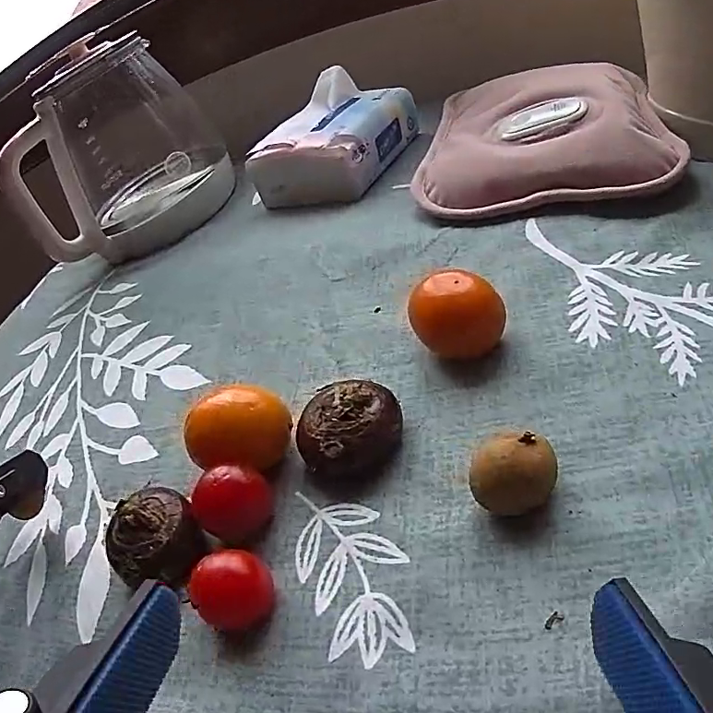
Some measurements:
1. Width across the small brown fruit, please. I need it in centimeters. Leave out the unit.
2.8
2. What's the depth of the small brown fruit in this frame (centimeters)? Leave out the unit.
16.8
